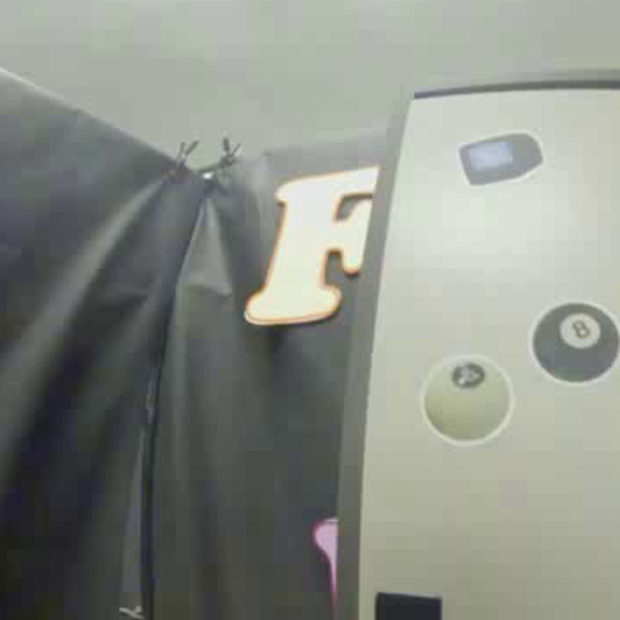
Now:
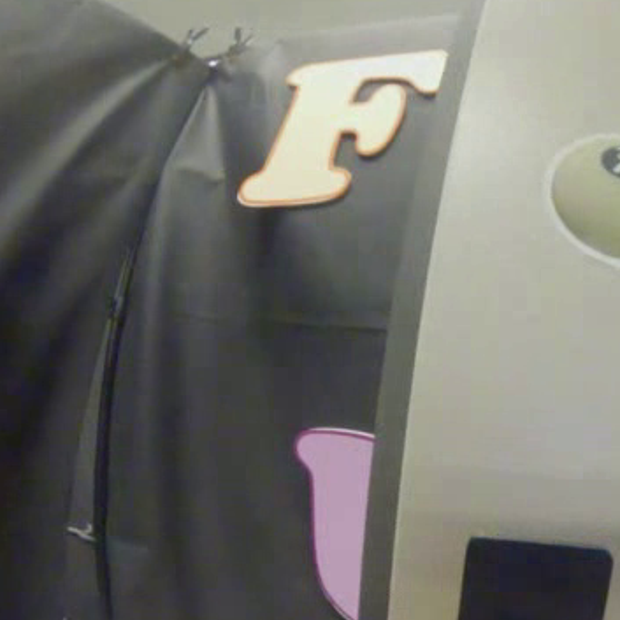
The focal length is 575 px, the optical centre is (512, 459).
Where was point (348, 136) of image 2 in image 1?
[334, 254]
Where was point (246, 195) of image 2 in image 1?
[252, 313]
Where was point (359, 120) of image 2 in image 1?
[342, 238]
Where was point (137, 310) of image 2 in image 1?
[167, 417]
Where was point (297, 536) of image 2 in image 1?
[321, 613]
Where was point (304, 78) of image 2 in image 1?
[291, 194]
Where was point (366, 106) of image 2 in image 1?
[346, 223]
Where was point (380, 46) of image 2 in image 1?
[355, 158]
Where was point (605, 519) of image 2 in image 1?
[467, 597]
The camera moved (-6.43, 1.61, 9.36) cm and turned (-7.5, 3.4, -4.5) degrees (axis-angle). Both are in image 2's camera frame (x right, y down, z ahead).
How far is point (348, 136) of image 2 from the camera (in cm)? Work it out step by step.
Match in image 1: (334, 254)
Lens distortion: too large to triangulate
Depth by eye ≈ 62.5 cm
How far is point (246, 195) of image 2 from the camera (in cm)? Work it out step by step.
Match in image 1: (252, 313)
Lens distortion: too large to triangulate
Depth by eye ≈ 65.0 cm
